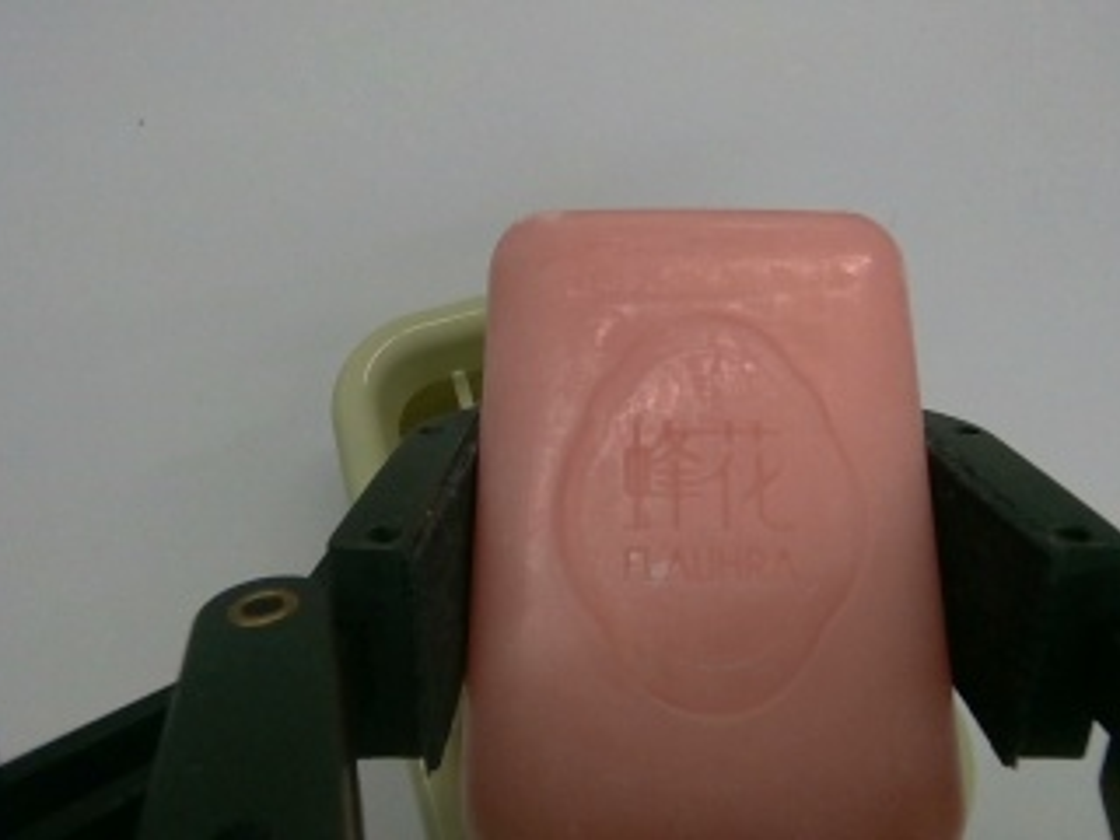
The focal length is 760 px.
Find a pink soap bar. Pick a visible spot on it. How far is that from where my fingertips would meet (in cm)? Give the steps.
Where the fingertips would meet: pixel (674, 470), depth ≈ 11.4 cm
Pink soap bar: pixel (708, 666), depth ≈ 7.0 cm
Ahead = object depth - fingertip depth = 7.0 - 11.4 = -4.4 cm
Right of the fingertips ≈ 0.0 cm
Down from the fingertips ≈ 1.5 cm
Distance = √(ahead² + right² + down²) = √((-4.4)² + 0.0² + 1.5²) = 4.6 cm
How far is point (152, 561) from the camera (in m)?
0.161
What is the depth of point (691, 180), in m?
0.217
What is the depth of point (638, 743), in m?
0.068
